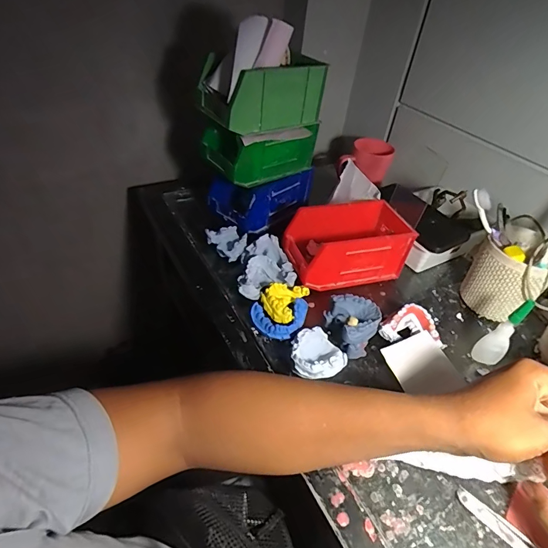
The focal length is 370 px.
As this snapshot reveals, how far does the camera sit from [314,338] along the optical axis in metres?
0.459

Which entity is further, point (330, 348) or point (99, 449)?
point (330, 348)

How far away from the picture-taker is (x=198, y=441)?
13.39 inches

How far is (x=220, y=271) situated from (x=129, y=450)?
0.291m

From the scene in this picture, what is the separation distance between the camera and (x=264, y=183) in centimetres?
59.8

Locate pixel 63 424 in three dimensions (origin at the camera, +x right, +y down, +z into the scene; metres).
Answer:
(-0.160, 0.114, 0.284)

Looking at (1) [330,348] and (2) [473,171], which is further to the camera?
(2) [473,171]

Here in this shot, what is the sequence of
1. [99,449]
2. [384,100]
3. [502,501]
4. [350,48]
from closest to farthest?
1. [99,449]
2. [502,501]
3. [350,48]
4. [384,100]

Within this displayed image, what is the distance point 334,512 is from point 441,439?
0.121 meters

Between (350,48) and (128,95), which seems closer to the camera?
(128,95)

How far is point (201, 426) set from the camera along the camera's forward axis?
1.120 ft

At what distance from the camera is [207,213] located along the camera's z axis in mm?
641

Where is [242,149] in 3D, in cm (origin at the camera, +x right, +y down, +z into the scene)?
(-4.4, -17.2, 51.8)

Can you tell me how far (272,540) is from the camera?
0.375 m

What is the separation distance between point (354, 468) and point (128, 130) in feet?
2.180

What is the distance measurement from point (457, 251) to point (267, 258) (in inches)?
12.87

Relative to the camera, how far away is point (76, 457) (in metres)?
0.275

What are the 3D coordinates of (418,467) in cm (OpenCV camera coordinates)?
(14.4, 19.3, 37.2)

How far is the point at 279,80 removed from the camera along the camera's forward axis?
493 millimetres

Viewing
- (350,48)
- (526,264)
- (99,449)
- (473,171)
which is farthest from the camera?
(350,48)

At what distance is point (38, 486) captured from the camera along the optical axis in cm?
25.3

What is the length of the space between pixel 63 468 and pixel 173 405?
0.099 meters

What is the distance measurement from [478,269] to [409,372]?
0.622ft
